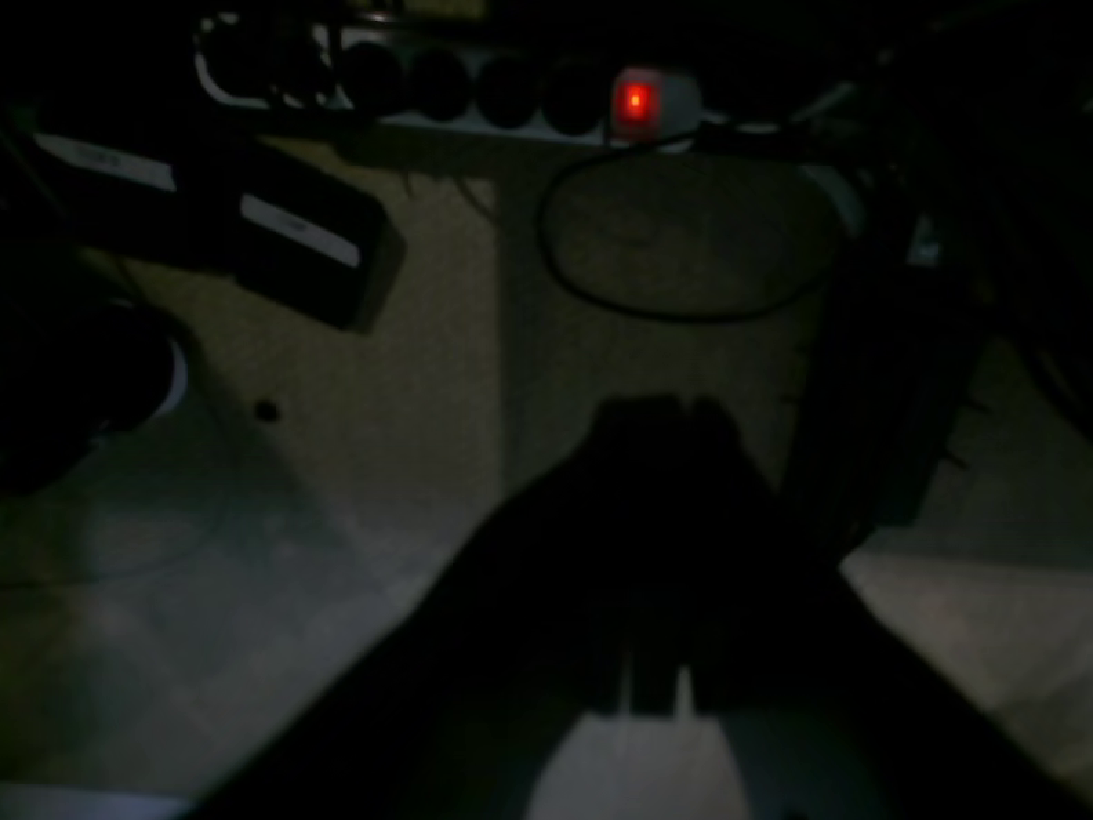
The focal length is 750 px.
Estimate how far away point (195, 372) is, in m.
0.720
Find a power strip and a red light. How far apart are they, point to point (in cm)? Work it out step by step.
Power strip: pixel (464, 86), depth ≈ 47.1 cm
Red light: pixel (636, 98), depth ≈ 47.7 cm
Difference across the image ≈ 10.9 cm
Depth difference = 47.7 - 47.1 = 0.6 cm
Distance = √(difference across the image² + depth difference²) = √(10.9² + 0.6²) = 10.9 cm
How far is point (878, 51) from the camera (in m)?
0.473
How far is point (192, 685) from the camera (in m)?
0.979
